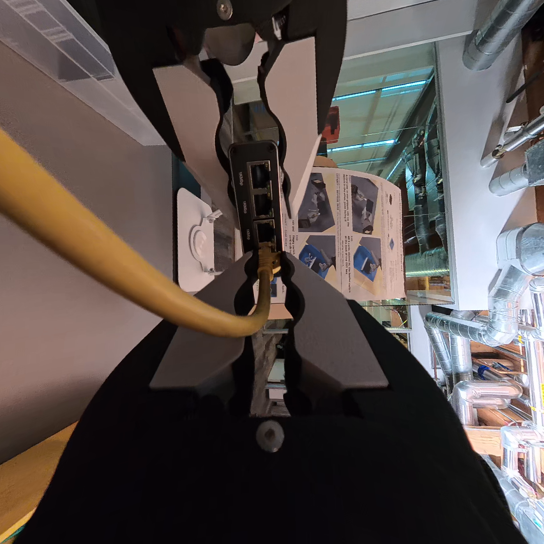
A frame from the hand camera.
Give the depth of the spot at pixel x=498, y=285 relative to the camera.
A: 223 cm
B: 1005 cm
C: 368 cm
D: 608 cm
A: 223 cm
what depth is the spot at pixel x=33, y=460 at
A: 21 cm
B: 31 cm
A: 21 cm
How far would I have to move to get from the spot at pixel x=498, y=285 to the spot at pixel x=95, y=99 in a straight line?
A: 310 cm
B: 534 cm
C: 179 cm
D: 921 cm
A: 310 cm
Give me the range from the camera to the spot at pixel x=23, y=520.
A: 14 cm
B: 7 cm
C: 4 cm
A: 14 cm
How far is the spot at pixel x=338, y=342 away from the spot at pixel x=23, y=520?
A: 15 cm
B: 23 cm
B: 23 cm
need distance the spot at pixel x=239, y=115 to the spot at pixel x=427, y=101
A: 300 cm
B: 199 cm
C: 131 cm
A: 300 cm
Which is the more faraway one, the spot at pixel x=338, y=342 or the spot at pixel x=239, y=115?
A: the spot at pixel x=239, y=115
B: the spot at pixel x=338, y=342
A: the spot at pixel x=239, y=115
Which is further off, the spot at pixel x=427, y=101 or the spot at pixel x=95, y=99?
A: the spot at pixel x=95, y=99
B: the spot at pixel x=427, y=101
B: the spot at pixel x=427, y=101
